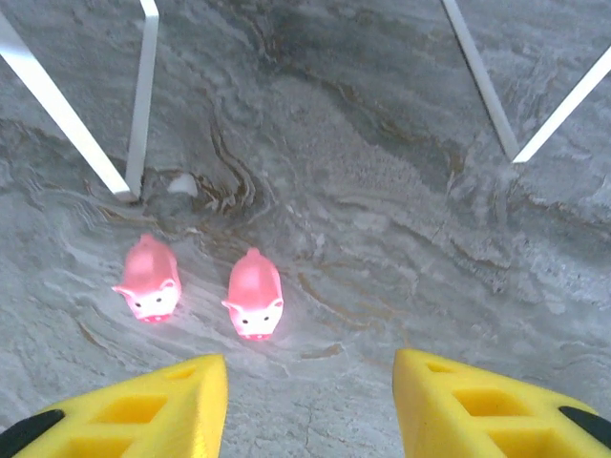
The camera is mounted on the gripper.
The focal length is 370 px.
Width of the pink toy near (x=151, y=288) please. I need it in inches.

1.3 inches, roughly.

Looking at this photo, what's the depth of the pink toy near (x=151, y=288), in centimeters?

Estimated at 20.4 centimeters.

